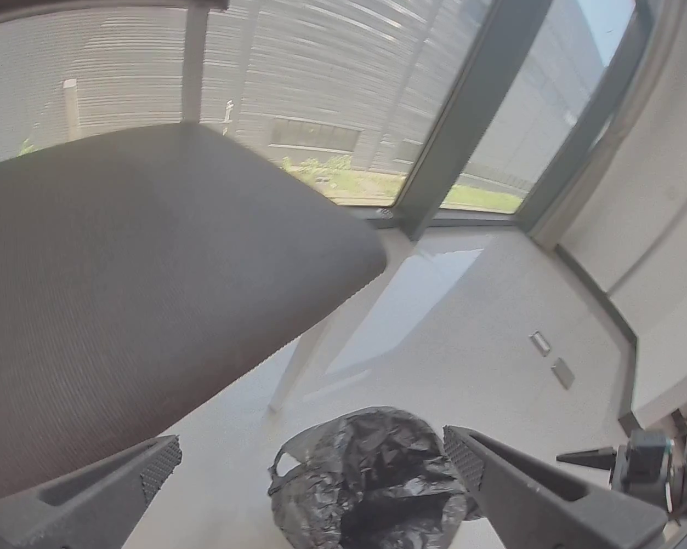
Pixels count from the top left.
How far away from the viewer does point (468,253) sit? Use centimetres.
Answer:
I'd say 141 centimetres.
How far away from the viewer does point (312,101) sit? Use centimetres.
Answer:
I'd say 74 centimetres.
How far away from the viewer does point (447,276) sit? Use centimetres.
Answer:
I'd say 117 centimetres.
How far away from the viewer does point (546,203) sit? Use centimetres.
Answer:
I'd say 197 centimetres.
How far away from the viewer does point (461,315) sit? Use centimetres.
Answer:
I'd say 103 centimetres.
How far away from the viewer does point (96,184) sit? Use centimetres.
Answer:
I'd say 19 centimetres.
